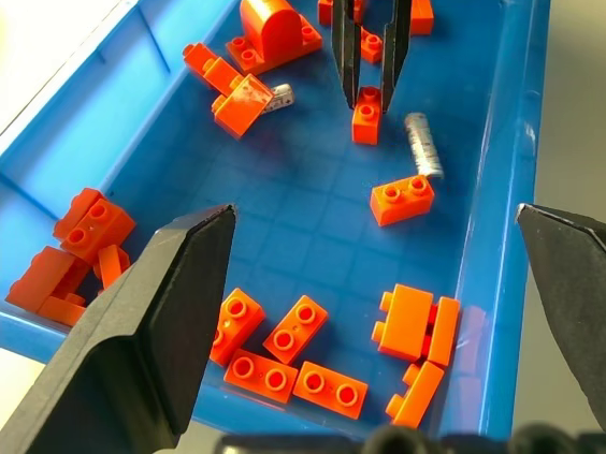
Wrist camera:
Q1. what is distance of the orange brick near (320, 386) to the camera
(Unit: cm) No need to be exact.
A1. 17 cm

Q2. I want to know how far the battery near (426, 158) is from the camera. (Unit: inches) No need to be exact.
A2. 9 in

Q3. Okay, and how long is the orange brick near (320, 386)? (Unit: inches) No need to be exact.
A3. 1 in

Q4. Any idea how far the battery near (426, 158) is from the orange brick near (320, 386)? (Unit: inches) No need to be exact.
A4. 5 in

